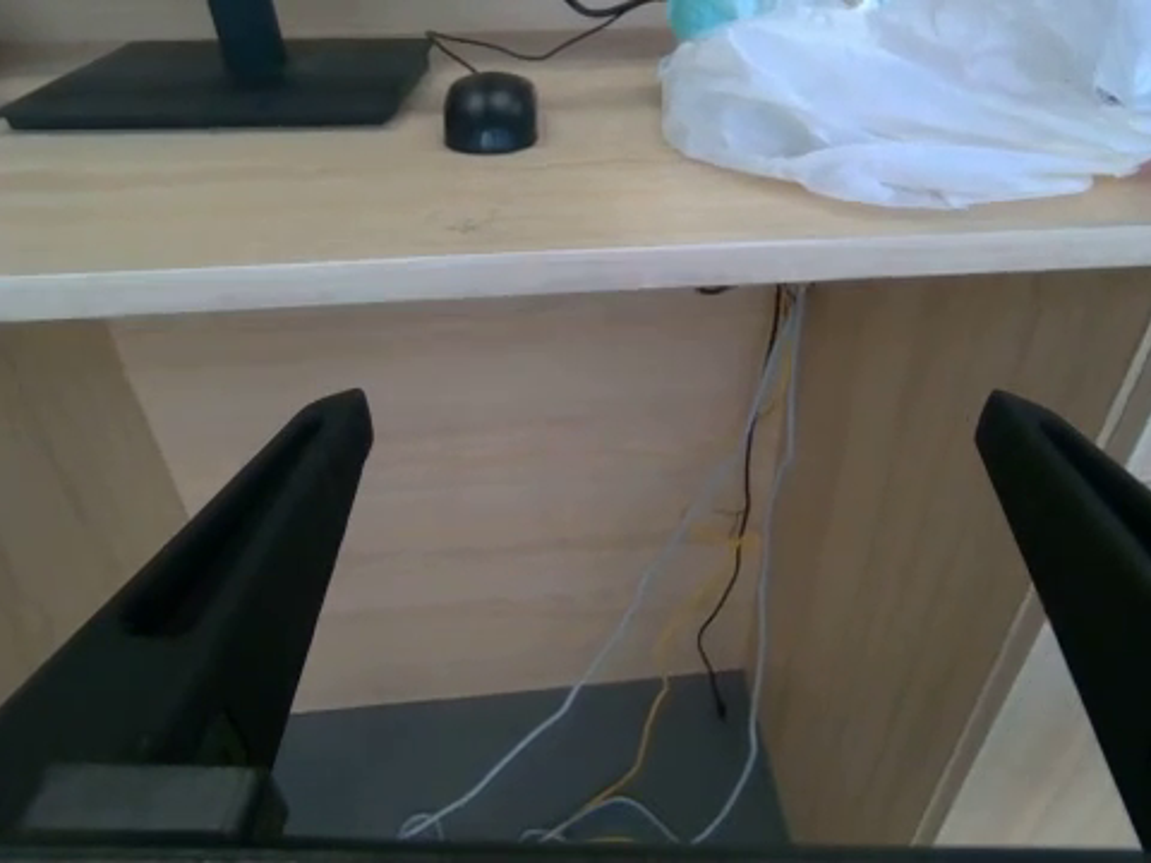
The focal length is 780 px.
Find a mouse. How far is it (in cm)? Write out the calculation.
Position in the image: (492, 97)
Endpoints: (444, 113), (535, 113)
Size in pixels = 535 - 444 = 91 px
True size ≈ 4.9 cm
Distance = focal length × true size / size in pixels = 780 × 4.9 / 91 = 42.0 cm
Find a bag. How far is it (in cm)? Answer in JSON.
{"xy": [902, 104], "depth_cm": 34.6}
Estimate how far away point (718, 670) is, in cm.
123.4
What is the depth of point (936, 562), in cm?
61.9
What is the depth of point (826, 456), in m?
0.81
